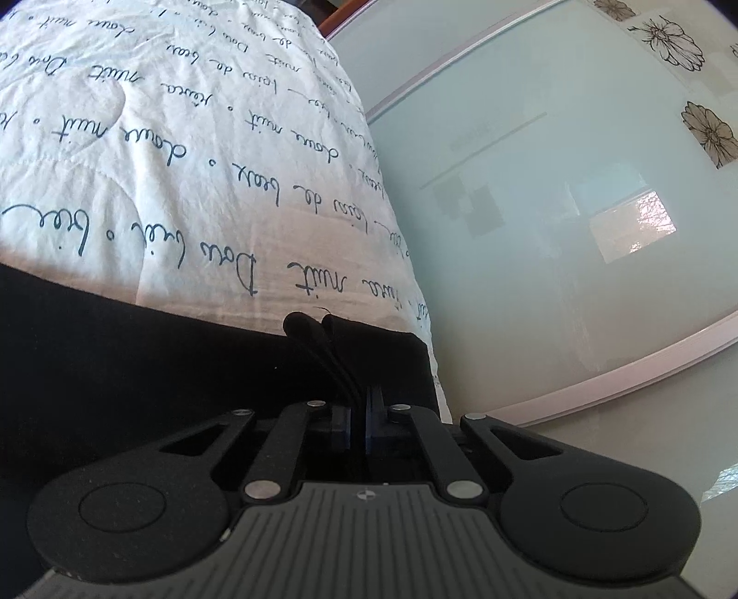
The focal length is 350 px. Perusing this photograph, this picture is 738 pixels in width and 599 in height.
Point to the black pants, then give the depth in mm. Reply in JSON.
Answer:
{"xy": [138, 369], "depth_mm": 109}

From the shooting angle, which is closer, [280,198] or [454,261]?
[280,198]

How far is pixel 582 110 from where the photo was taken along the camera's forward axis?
43.9 cm

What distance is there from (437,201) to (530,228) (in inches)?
7.78

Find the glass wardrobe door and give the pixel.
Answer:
(554,208)

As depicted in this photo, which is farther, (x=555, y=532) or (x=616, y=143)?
(x=616, y=143)

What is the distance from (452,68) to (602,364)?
70.0 centimetres

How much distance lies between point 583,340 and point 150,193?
519 mm

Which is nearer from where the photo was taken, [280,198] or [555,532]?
[555,532]

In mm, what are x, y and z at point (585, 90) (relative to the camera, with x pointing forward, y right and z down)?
(433, 404, -399)

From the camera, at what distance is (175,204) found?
0.158m

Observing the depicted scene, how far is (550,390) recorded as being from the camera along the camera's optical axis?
0.443 metres

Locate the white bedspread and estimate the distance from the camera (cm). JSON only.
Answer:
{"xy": [183, 162], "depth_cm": 17.0}

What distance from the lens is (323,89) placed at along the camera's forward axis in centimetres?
32.7

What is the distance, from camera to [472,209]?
22.69 inches

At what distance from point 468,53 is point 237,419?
86.9 cm

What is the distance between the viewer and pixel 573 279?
17.44 inches

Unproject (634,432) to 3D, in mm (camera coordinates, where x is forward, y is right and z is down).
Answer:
(351, 384, 176)

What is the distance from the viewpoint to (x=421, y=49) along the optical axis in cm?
73.2

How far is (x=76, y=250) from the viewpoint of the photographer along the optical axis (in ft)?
0.365
